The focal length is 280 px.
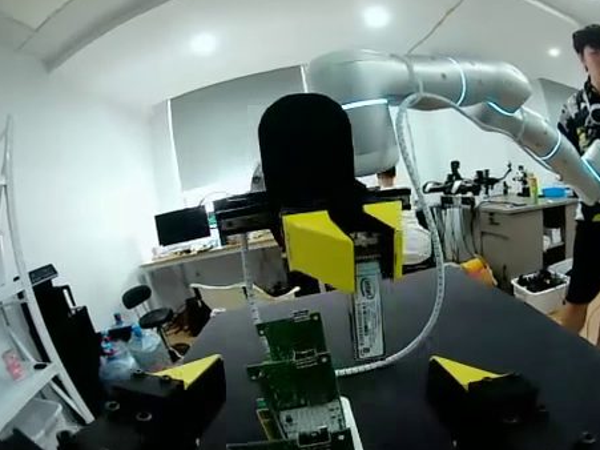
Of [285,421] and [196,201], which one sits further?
[196,201]

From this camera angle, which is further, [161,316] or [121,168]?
[121,168]

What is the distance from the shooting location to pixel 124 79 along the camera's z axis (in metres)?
2.183

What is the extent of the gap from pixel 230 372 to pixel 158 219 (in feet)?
9.033

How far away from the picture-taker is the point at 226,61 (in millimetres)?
2531

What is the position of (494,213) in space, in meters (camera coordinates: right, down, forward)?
(1.381, -0.121, 1.663)

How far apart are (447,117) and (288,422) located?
11.676 ft

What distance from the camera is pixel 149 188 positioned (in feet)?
9.750

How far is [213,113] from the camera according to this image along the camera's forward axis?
2996 millimetres

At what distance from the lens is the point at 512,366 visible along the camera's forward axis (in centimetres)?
25.7

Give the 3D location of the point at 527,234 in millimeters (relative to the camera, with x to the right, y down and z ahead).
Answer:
(1604, 19, 1510)

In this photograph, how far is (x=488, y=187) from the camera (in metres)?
1.842

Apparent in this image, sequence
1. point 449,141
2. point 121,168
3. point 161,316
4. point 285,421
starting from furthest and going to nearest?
point 449,141, point 121,168, point 161,316, point 285,421

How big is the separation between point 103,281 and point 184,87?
2253 mm

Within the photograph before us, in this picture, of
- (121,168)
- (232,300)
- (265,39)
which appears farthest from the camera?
(121,168)

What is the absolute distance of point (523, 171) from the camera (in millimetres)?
2200

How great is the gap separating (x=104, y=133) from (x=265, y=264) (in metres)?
2.265

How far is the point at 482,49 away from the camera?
241.3 cm

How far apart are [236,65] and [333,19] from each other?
1151mm

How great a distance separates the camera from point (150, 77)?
2.369 m

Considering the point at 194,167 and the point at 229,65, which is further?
the point at 194,167

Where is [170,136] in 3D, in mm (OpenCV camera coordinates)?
(-1573, -1104, 3045)

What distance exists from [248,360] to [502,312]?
1.573ft
